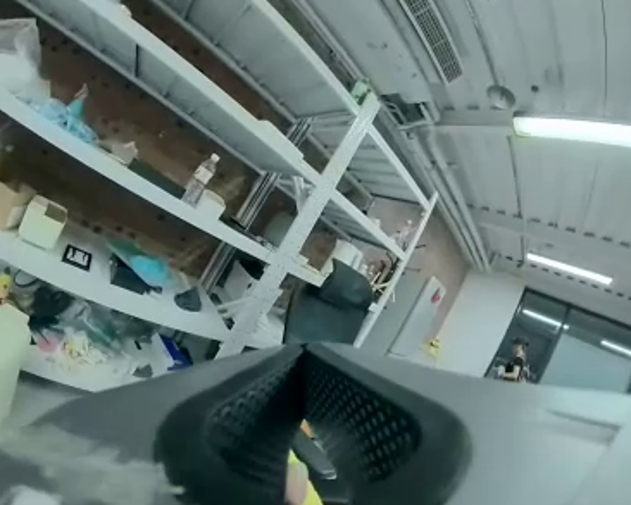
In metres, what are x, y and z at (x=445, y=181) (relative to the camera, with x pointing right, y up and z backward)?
(1.355, 0.693, -2.490)

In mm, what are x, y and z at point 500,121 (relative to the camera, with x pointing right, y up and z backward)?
(1406, 915, -1573)

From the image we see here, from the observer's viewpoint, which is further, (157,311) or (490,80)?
(490,80)

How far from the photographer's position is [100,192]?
106.6 centimetres

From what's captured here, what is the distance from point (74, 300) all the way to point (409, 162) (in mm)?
2953

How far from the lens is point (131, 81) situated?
3.146ft

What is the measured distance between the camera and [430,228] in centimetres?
310.9

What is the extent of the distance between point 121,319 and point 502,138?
301.1 centimetres

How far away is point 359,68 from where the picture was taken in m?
1.604

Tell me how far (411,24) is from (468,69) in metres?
0.614

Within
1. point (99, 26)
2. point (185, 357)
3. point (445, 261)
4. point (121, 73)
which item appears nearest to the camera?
point (99, 26)

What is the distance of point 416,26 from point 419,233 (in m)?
1.320

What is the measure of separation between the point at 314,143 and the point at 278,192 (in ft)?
1.451

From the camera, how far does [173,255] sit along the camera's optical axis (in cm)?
142.2

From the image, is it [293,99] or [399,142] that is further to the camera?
[399,142]

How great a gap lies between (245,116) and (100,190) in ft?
3.009

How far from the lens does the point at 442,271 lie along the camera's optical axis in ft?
12.137

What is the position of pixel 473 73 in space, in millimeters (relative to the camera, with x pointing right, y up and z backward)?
(1179, 1240, -1462)

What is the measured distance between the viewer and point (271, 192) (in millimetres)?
1642

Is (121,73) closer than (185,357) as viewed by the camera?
Yes

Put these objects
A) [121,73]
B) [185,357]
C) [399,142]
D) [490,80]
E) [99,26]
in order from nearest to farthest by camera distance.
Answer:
[99,26]
[121,73]
[185,357]
[490,80]
[399,142]

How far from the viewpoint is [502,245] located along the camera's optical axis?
375.1 cm

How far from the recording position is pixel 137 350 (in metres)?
1.126
